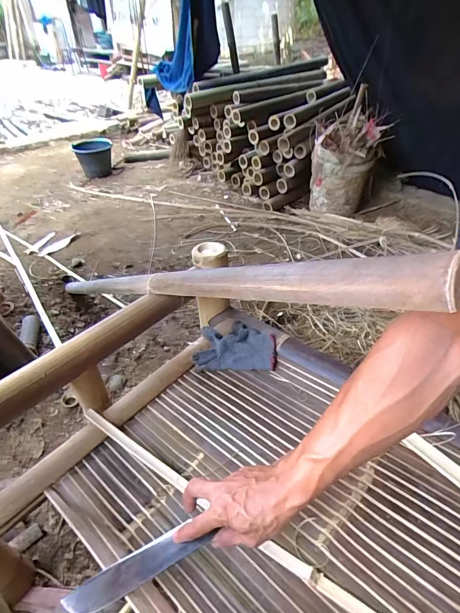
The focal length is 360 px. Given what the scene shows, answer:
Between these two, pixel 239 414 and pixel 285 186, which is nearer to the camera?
pixel 239 414

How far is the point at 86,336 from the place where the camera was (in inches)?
24.26

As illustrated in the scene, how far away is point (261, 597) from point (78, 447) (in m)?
0.358

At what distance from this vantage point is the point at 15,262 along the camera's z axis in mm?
1631

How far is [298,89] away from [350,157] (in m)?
0.824

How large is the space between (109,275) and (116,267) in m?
0.070

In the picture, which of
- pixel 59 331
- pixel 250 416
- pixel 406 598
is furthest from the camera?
pixel 59 331

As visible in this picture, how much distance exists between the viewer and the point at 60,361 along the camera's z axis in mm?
583

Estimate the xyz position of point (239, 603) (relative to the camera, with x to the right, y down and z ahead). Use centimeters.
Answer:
(1.1, 35.6, 43.6)

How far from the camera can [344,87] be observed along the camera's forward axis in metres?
2.190

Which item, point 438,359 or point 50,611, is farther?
point 50,611

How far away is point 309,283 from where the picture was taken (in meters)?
0.344

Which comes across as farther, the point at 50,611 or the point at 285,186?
the point at 285,186

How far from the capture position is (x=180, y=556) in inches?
16.91

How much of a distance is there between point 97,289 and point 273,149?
134.9cm

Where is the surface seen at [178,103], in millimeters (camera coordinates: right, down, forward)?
(-348, -1374, 2461)

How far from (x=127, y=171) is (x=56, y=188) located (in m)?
0.507

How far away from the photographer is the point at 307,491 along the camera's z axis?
1.224 feet

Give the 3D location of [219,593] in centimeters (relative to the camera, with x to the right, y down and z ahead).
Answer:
(-1.2, 35.1, 44.6)

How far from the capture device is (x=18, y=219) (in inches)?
79.25

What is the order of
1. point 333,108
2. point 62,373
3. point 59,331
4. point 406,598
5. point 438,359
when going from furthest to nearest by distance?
point 333,108 → point 59,331 → point 62,373 → point 406,598 → point 438,359

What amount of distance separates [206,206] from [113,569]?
1885 mm

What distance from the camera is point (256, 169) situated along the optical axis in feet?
6.551
